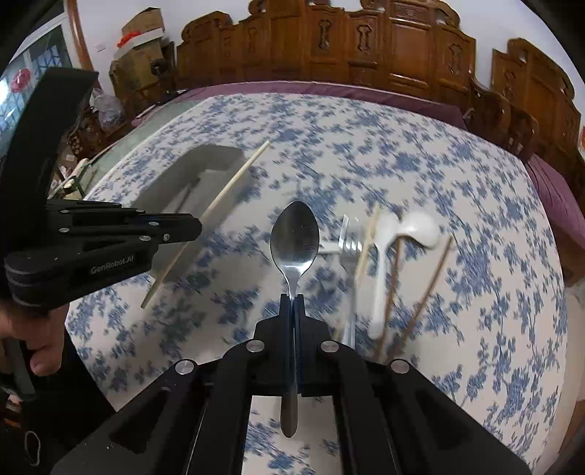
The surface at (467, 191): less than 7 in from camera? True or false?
False.

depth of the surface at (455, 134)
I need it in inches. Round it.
Roughly 15 in.

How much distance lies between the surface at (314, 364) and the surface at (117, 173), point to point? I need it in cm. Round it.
Roughly 66 cm.

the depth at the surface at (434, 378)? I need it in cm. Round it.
Roughly 15 cm.

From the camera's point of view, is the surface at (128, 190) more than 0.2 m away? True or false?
True.

